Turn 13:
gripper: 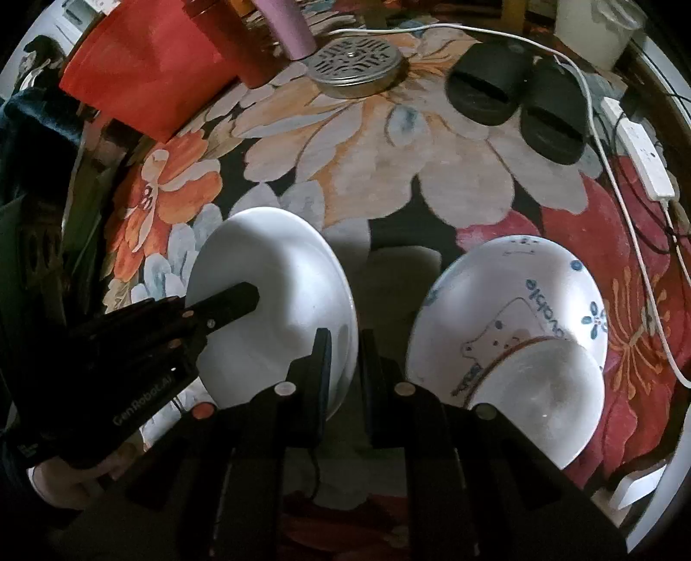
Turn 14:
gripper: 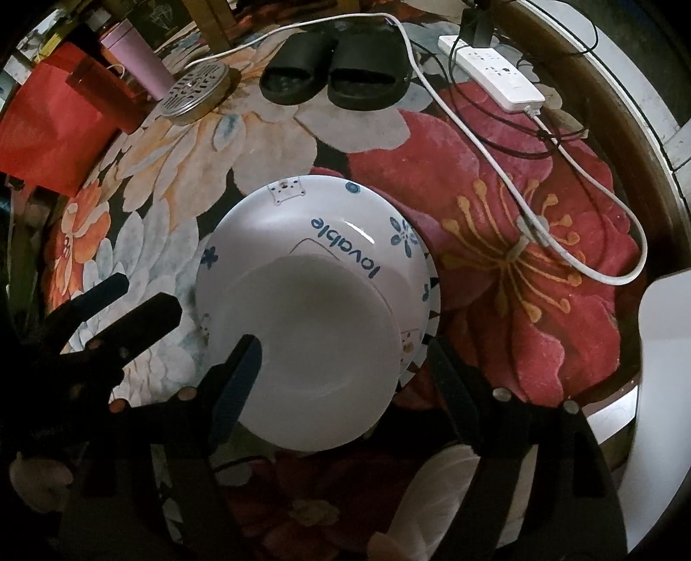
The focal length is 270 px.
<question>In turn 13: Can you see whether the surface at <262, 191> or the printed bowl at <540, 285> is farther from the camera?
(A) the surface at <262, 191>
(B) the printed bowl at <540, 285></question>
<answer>(A)</answer>
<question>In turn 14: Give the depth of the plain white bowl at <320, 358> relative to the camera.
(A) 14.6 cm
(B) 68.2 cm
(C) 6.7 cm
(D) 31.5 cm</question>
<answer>(A)</answer>
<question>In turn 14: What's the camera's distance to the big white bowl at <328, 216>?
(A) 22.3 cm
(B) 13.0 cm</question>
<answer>(A)</answer>
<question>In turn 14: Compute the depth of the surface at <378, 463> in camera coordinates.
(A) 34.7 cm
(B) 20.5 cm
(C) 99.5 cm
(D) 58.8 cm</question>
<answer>(B)</answer>
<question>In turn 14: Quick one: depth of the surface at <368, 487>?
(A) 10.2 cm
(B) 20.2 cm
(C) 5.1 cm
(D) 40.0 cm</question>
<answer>(B)</answer>
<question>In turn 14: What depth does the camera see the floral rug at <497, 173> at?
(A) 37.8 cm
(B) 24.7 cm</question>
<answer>(B)</answer>
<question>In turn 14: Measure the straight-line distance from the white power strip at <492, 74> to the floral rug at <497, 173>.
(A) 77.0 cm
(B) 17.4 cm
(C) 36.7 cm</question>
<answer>(B)</answer>
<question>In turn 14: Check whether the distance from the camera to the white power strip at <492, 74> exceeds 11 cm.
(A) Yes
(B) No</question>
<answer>(A)</answer>
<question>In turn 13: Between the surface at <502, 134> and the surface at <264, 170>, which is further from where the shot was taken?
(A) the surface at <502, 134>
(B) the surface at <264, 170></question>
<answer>(B)</answer>
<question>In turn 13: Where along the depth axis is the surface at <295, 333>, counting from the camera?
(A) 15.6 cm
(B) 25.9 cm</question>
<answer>(A)</answer>
